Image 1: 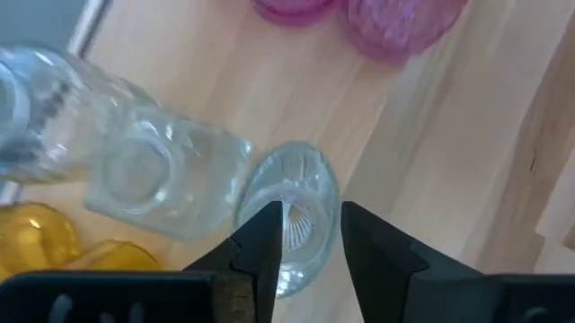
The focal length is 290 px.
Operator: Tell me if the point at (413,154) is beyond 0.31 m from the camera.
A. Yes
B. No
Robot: B
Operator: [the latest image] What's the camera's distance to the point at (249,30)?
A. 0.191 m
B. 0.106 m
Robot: A
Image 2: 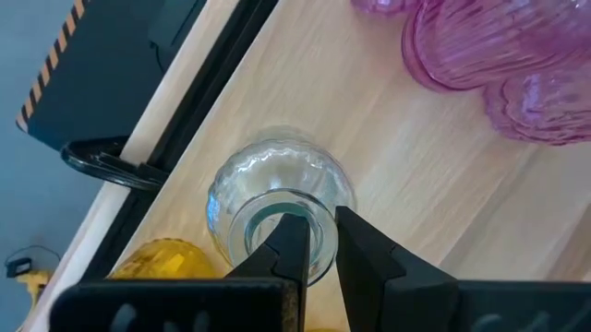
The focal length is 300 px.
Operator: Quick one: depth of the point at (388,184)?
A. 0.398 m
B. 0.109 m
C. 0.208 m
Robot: C
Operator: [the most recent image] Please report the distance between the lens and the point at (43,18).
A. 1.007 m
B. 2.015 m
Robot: A
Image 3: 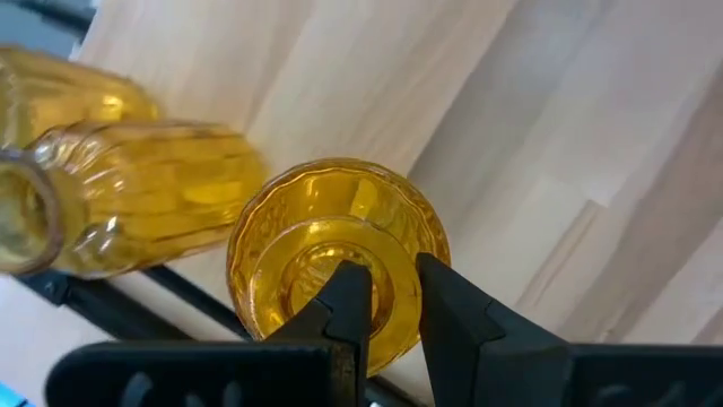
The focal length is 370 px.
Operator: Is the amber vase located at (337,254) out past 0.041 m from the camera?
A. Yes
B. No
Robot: A
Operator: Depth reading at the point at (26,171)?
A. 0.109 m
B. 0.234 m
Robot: A
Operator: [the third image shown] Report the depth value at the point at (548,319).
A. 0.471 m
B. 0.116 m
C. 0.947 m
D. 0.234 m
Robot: D
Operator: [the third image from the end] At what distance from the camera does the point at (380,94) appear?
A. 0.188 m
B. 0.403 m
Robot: A
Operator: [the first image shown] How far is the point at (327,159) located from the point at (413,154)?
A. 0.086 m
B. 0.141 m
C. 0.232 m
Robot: A
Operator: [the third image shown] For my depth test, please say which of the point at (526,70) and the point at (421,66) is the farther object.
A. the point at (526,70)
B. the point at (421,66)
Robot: A
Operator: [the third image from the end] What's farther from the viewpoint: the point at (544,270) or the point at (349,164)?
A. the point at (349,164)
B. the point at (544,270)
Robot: B
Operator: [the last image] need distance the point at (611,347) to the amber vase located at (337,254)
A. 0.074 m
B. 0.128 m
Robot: A
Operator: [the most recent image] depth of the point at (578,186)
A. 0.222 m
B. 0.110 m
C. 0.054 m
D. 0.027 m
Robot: A
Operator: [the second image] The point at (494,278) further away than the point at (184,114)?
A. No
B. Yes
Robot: B
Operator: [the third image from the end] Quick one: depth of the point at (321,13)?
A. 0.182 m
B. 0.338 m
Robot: A
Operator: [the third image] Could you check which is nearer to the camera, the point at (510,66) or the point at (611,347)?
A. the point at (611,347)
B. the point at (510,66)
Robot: A
